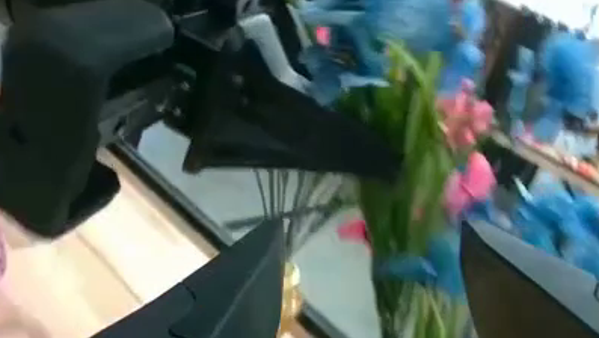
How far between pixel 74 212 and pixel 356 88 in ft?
0.333

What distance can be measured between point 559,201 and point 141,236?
48.6 cm

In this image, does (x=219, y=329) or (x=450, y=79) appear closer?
(x=219, y=329)

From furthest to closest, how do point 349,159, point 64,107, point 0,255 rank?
point 0,255, point 349,159, point 64,107

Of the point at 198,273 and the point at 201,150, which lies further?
the point at 201,150

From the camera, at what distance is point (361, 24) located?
15.6 centimetres

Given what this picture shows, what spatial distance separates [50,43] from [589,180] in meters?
2.831

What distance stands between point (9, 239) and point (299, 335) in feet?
1.017

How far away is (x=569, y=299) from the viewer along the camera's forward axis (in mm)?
67

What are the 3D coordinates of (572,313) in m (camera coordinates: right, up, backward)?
(0.037, -0.020, -0.063)

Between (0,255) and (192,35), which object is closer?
(192,35)

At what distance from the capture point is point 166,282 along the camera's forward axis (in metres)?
0.537

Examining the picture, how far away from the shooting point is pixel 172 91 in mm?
165

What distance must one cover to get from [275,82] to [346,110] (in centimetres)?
3.0

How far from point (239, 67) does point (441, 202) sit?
0.306 ft

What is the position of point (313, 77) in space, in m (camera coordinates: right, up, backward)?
(0.005, 0.033, -0.175)

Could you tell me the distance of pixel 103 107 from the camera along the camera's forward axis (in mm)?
127

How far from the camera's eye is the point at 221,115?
0.170 metres

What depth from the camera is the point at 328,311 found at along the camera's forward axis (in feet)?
1.902

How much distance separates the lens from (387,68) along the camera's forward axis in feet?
0.550

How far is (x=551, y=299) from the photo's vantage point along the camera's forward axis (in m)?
0.068

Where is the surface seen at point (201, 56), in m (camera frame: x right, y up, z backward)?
(-0.031, 0.037, -0.162)

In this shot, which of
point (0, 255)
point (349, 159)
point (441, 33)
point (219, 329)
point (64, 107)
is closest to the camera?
point (219, 329)
